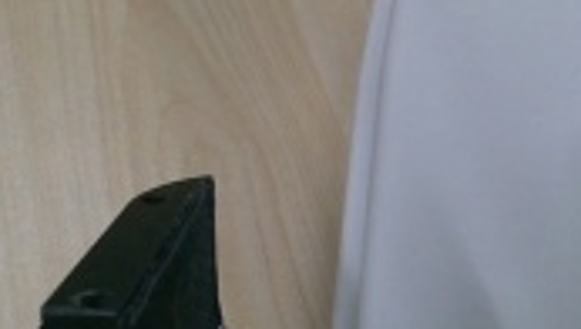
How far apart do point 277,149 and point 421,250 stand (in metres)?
0.054

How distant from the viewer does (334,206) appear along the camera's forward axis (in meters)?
0.174

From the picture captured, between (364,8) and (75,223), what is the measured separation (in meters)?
0.093

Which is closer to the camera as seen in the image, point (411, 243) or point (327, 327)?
point (411, 243)

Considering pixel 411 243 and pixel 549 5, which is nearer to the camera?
pixel 411 243

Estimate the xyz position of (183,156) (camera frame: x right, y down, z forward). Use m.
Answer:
(-0.026, -0.002, 0.181)

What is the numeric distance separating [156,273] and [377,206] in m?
0.072

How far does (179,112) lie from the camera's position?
187mm

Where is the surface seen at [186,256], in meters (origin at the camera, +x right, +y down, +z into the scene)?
(-0.012, 0.011, 0.088)

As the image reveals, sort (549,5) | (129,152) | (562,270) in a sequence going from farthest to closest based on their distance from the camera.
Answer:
(129,152) > (549,5) > (562,270)

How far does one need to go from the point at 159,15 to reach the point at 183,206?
119mm

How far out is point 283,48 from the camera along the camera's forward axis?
19.3cm

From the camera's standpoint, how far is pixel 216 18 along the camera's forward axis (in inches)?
7.82

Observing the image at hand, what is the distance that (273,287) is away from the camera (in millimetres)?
166

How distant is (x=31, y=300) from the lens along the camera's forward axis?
6.62 inches

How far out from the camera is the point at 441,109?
0.497ft

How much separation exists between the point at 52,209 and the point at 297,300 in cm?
6.3

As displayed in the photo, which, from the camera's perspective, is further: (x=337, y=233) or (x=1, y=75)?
(x=1, y=75)

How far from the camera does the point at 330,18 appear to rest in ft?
0.645

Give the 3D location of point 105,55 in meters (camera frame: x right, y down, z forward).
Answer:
(-0.048, -0.029, 0.196)

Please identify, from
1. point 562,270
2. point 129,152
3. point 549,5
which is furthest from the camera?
point 129,152

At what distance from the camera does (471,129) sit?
14.9 centimetres
